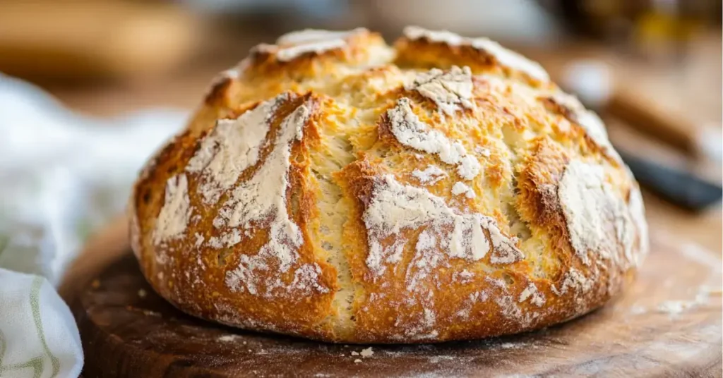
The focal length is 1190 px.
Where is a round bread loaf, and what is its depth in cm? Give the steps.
Location: (389, 193)
Edges: (136, 193), (638, 197)
Span in the image = √((638 − 136)² + (197 − 193)²) = 502 px
Physical span ≈ 20.1 cm
Depth = focal length × physical span ÷ span in the image = 1190 × 20.1 ÷ 502 = 47.6 cm
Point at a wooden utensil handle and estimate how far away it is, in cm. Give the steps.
Location: (654, 120)
Edges: (610, 98), (697, 143)
Span in the image = √((697 − 610)² + (143 − 98)²) = 98 px
Physical span ≈ 6.3 cm
Depth = focal length × physical span ÷ span in the image = 1190 × 6.3 ÷ 98 = 76.5 cm
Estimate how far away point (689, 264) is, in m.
0.568
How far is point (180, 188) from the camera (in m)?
0.499
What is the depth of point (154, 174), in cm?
52.9
